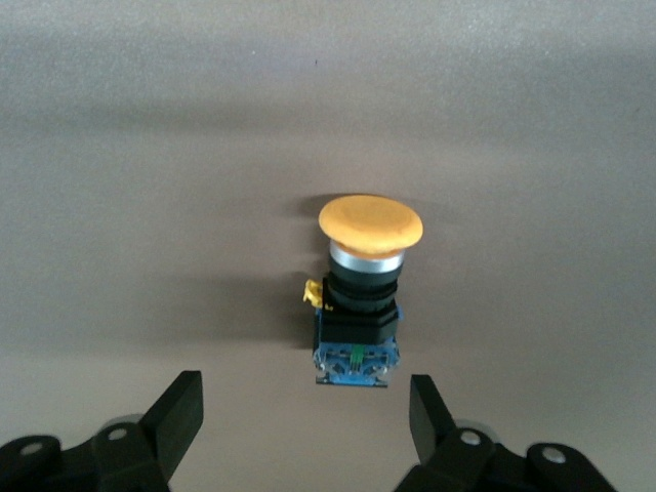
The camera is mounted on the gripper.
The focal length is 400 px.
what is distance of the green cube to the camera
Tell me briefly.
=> No green cube in view, so I can't say.
I want to know how far pixel x=312, y=136 is from the camera. Tell me briefly.
=> Its depth is about 15.1 cm.
Depth reading at the button? Tell me briefly.
=> 15.3 cm from the camera.
I'd like the distance from the camera to pixel x=546, y=135. Tell me briefly.
=> Somewhere near 15.1 cm.
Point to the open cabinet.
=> The camera can't see the open cabinet from here.
